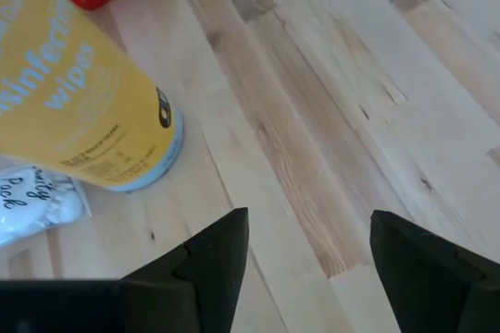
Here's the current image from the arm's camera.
Is the gripper currently left of the bag near (31,200)?
nope
Considering only the image's vertical axis, to reach the bag near (31,200), which way does the yellow label near (86,92) need to move?
down
Based on the image, should the gripper go right or left to steer clear of the yellow label near (86,92)?
right
The yellow label near (86,92) is fixed. To meet it, should the bag near (31,200) go farther from the camera or closer to the camera? Reply with one of those two words.
closer
